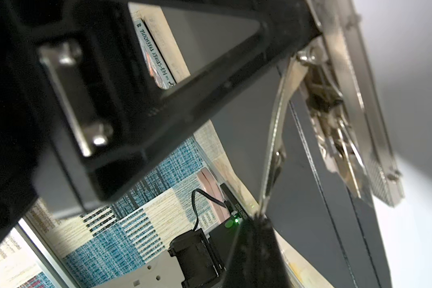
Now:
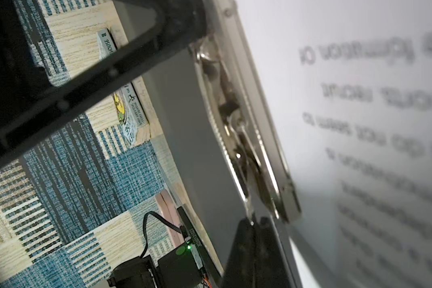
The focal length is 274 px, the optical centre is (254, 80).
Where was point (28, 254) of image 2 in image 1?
[89, 229]
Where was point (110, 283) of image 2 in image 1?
[170, 253]
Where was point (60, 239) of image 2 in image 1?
[114, 215]
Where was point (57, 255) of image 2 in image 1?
[114, 229]
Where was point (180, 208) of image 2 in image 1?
[223, 184]
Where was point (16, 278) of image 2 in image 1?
[81, 249]
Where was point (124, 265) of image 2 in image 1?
[180, 238]
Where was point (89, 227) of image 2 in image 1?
[139, 203]
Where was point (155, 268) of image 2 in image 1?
[207, 239]
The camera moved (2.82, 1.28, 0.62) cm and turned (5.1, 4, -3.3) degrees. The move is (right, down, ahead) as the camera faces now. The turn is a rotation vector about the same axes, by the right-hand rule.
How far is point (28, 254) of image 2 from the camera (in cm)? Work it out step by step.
In image 1: (89, 229)
Lens distortion: small, but non-square pixels can throw off triangulation
Estimated depth ≈ 60.3 cm
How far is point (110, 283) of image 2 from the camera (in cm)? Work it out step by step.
In image 1: (170, 253)
Lens distortion: small, but non-square pixels can throw off triangulation
Estimated depth ≈ 36.8 cm
